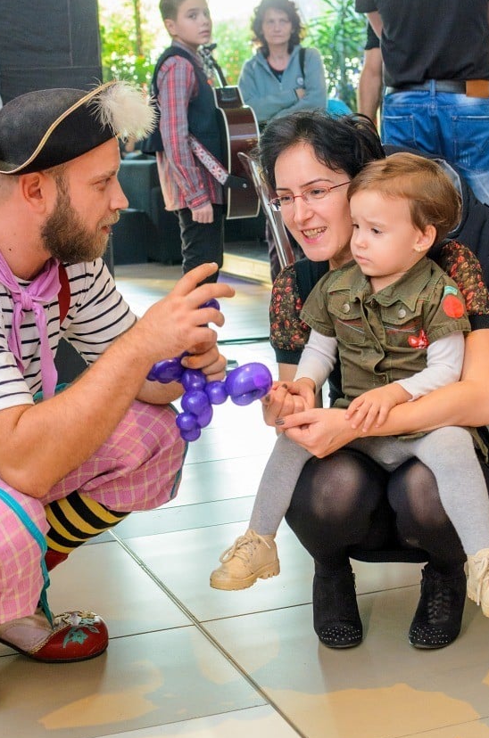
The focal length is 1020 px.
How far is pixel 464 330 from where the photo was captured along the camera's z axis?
1802 millimetres

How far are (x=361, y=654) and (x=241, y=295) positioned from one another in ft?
17.7

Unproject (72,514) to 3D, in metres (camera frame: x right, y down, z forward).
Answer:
(-0.32, 0.27, 1.91)

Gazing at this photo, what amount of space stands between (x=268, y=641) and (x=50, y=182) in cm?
93

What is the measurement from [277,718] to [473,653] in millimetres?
409

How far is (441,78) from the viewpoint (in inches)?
130

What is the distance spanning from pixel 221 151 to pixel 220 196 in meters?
0.19

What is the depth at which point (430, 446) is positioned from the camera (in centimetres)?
174

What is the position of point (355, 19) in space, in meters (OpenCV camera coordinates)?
(1.15, -3.62, 10.65)

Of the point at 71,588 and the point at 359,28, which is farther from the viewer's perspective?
the point at 359,28

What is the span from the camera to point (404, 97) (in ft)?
10.9

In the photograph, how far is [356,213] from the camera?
181 cm

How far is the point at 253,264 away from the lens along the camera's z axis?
26.3 ft

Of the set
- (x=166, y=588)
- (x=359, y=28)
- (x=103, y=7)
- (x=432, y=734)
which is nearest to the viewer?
(x=432, y=734)

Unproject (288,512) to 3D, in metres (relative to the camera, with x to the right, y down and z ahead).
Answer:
(0.08, 0.26, 1.86)

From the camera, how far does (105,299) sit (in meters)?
2.04

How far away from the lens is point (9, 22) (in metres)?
3.67

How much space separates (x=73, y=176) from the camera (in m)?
1.74

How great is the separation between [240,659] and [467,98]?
6.88 ft

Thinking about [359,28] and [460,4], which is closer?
[460,4]

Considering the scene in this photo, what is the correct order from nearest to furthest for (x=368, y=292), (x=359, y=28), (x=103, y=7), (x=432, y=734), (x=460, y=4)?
(x=432, y=734), (x=368, y=292), (x=460, y=4), (x=359, y=28), (x=103, y=7)

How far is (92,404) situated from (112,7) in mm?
12171

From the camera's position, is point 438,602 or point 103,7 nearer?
point 438,602
